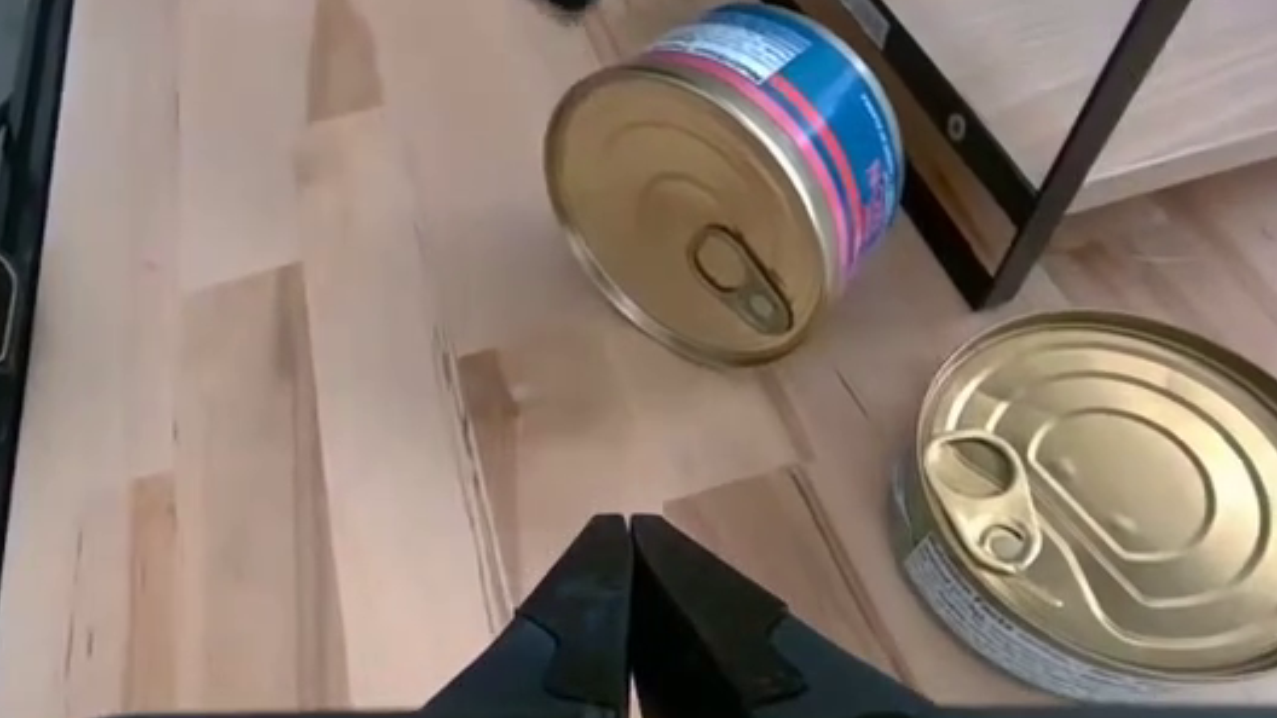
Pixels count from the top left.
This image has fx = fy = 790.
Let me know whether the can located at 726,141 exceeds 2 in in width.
yes
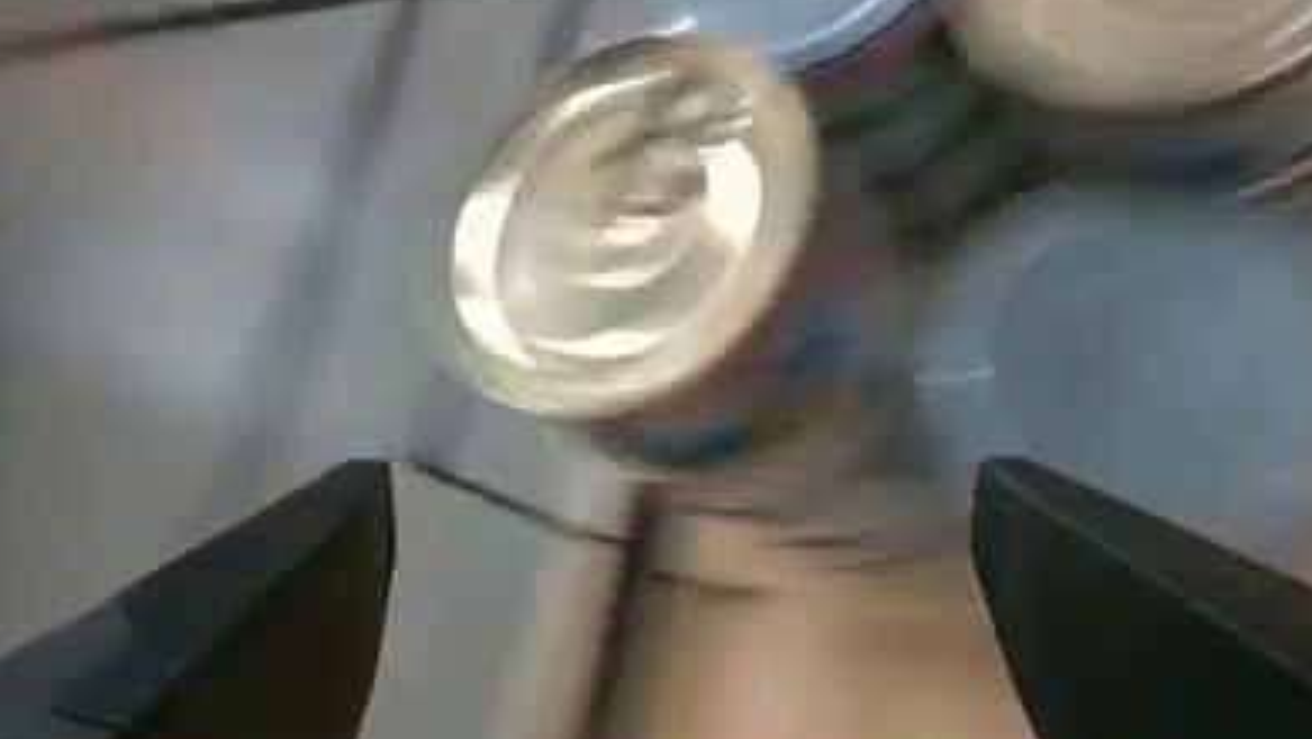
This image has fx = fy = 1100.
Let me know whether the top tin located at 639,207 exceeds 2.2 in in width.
yes
